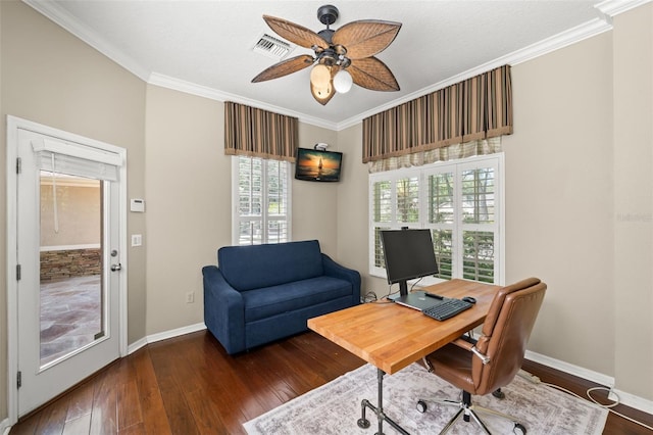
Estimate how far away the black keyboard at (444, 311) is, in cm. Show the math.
Edge pixels: (430, 318), (470, 301)
True size ≈ 27.2 cm
Size in pixels = √((470 - 430)² + (318 - 301)²) = 43 px
Focal length ≈ 270 px
Distance from the camera = focal length · true size / size in pixels = 270 · 27.2 / 43 = 170.8 cm
